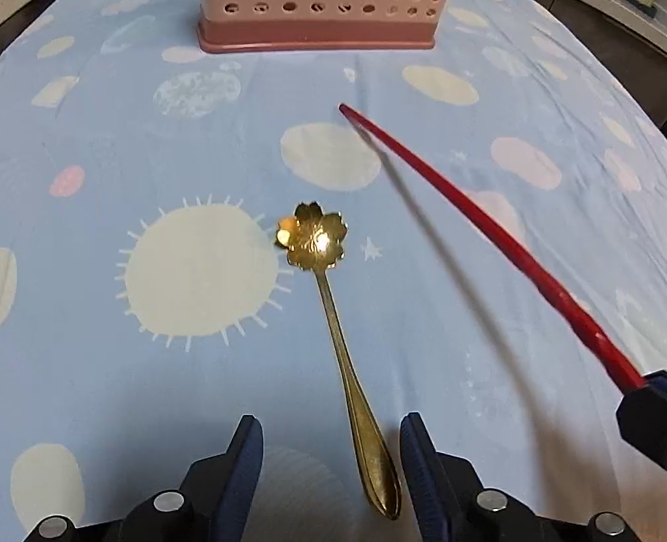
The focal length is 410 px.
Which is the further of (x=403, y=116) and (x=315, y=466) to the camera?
(x=403, y=116)

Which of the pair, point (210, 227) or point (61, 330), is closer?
point (61, 330)

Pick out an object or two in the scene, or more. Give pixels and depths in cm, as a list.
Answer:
- cloth (63, 350): 12.4 cm
- spoon (339, 350): 14.2 cm

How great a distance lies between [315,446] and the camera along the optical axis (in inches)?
4.81

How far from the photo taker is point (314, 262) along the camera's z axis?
0.512 feet

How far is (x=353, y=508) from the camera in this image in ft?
0.370

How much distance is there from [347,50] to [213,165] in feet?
0.496

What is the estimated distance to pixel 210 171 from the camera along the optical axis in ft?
0.586

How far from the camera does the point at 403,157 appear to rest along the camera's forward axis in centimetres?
19.2

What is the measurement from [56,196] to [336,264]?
0.448 ft

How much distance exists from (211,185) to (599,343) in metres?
0.163

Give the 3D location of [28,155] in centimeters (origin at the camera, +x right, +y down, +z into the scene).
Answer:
(-16.5, -6.9, 17.1)

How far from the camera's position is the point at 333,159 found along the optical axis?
0.635ft

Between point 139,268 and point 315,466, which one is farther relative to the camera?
point 139,268

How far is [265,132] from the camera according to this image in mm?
198

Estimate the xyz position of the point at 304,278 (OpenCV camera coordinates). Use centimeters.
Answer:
(-1.1, 0.3, 15.5)

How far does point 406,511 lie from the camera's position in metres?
0.114

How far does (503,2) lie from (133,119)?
19.71 inches
